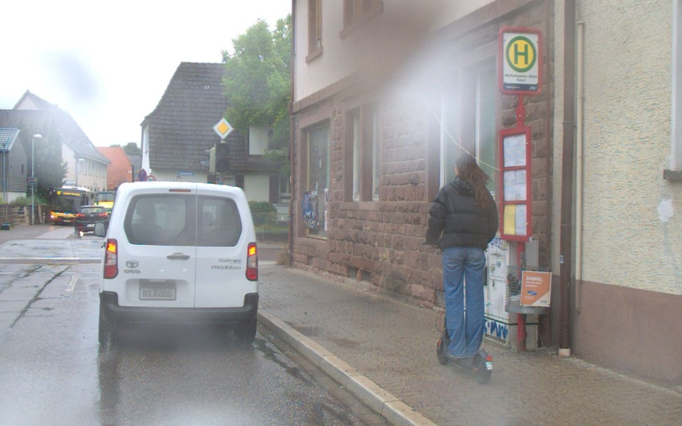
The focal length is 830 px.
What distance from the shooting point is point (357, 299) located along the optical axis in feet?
42.7

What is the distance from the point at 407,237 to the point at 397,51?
2820 mm

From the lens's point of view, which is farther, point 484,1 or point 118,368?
point 484,1

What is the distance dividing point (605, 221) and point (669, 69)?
148 cm

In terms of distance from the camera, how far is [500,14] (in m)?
9.54

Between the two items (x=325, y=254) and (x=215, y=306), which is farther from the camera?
(x=325, y=254)

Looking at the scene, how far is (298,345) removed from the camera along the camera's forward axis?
9.44 metres

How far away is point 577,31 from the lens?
7.88 meters

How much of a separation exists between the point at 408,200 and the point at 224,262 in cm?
444

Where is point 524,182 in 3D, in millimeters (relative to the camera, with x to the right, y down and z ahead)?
(1792, -285, 8225)

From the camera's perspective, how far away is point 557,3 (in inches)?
332

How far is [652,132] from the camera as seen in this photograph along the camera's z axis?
276 inches

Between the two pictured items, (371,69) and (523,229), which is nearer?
(523,229)

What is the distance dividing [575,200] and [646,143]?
1049 mm

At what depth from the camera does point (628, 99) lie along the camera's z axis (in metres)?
7.33

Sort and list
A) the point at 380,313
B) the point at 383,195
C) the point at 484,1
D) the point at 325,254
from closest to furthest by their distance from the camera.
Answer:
the point at 484,1 → the point at 380,313 → the point at 383,195 → the point at 325,254

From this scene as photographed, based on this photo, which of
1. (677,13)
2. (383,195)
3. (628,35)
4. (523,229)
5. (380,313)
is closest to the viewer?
(677,13)

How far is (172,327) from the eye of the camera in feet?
28.4

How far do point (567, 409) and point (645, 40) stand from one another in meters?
3.04

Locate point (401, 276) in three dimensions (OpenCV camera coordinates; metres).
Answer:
(0.92, 0.92, 12.78)

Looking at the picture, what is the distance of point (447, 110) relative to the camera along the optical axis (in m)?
11.7

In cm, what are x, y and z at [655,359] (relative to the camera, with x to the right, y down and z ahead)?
(255, 114, 688)

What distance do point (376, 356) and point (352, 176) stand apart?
763 centimetres
